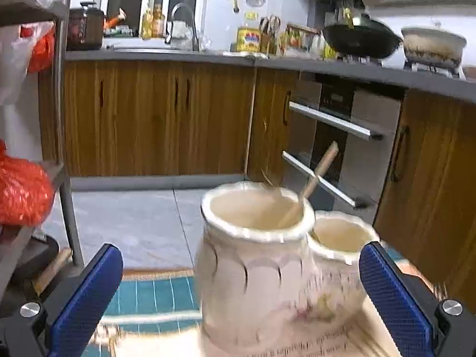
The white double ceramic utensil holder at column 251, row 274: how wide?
about 8.7 cm
